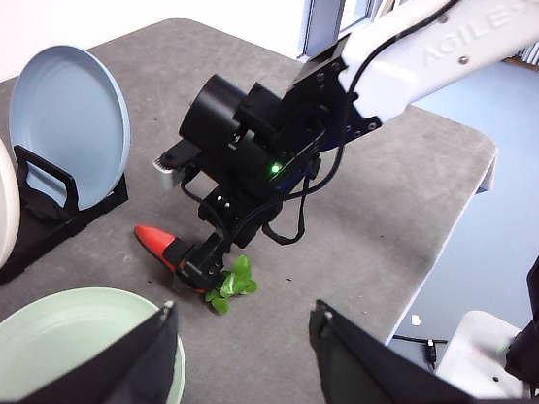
Relative to the jaws, the side-to-side position of the green plate near (x=53, y=353) is 18.9cm left.
The distance separating the carrot near (x=156, y=242) from the fingertips is 40.1cm.
The forward offset of the green plate near (x=53, y=353) from the gripper's fingertips along the approach axis is 24.9cm.
